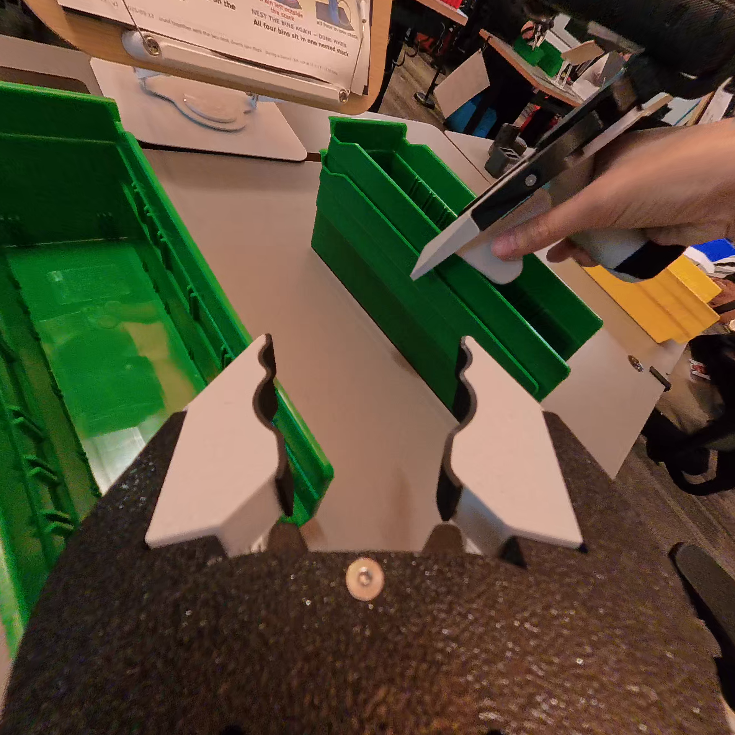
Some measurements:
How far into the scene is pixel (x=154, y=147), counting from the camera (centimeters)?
34.4 cm

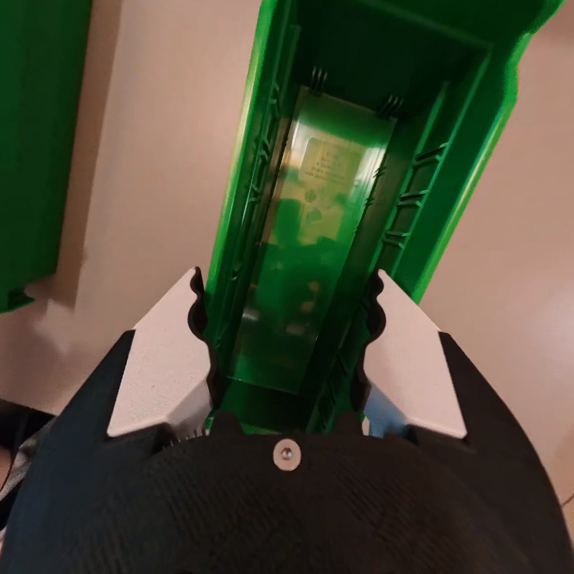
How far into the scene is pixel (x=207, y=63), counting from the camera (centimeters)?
19.6 cm

